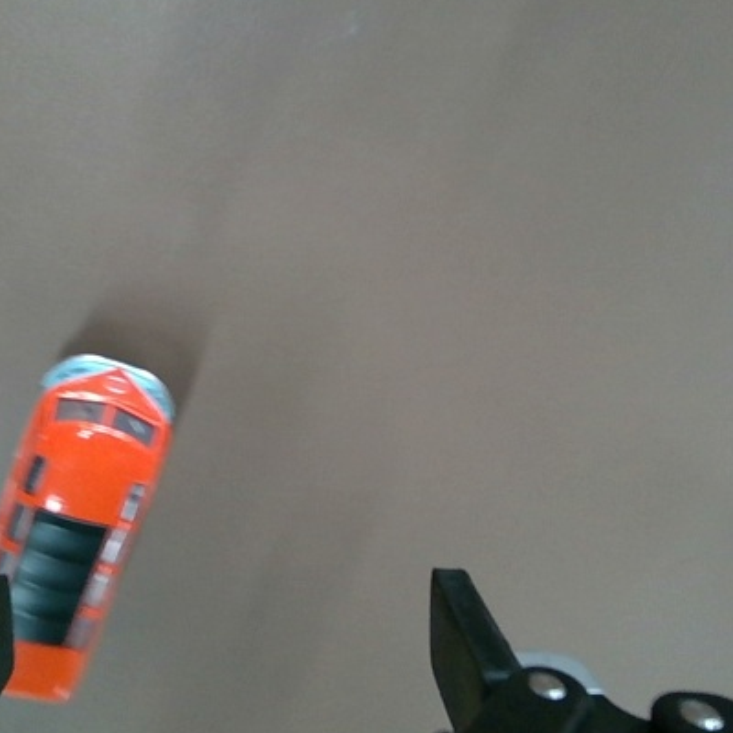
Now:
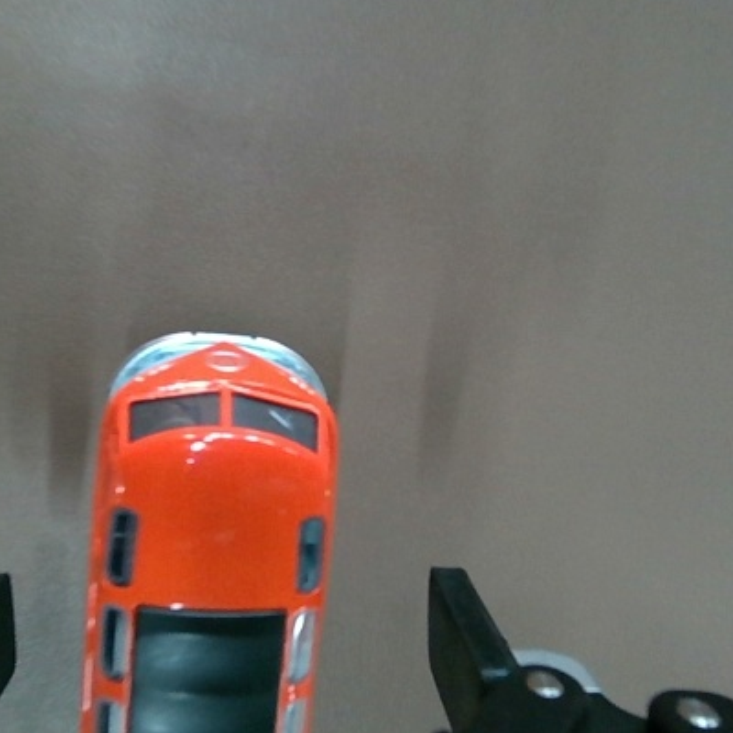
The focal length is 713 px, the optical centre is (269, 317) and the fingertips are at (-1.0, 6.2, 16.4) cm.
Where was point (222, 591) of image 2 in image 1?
[80, 510]
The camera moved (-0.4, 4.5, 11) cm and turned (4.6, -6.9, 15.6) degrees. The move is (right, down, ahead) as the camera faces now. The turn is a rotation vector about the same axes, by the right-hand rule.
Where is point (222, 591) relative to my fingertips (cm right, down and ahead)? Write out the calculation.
In image 1: (80, 510)
Lens distortion: small, but the point shifts too little to triangulate reliably
Depth ≈ 12.4 cm
Right of the camera = (x - centre x) × depth / focal length = (222 - 269) × 12.4 / 713 = -0.8 cm
Down from the camera = (y - centre y) × depth / focal length = (591 - 317) × 12.4 / 713 = 4.8 cm
Offset = (right, down, depth) - fingertips = (-0.8, 4.8, 12.4) - (-1.0, 6.2, 16.4) = (0.2, -1.4, -4.0) cm
Between the fingers? maybe
